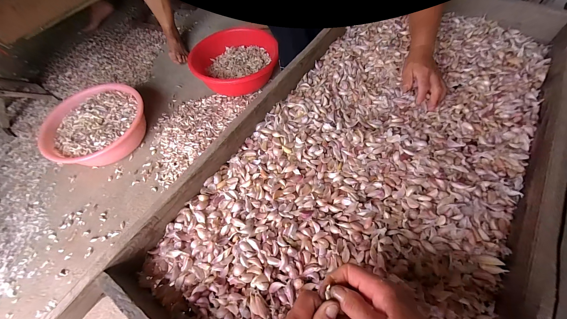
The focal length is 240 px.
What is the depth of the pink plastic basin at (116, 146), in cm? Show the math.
Edges: (39, 128), (146, 128)
Actual size ≈ 41.5 cm
Size in the image = 146 − 39 = 107 px
Distance = focal length × actual size / size in the image = 240 × 41.5 / 107 = 93.1 cm
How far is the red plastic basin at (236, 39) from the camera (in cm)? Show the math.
Edges: (187, 62), (278, 62)
Actual size ≈ 42.1 cm
Size in the image = 278 − 187 = 91 px
Distance = focal length × actual size / size in the image = 240 × 42.1 / 91 = 111.0 cm
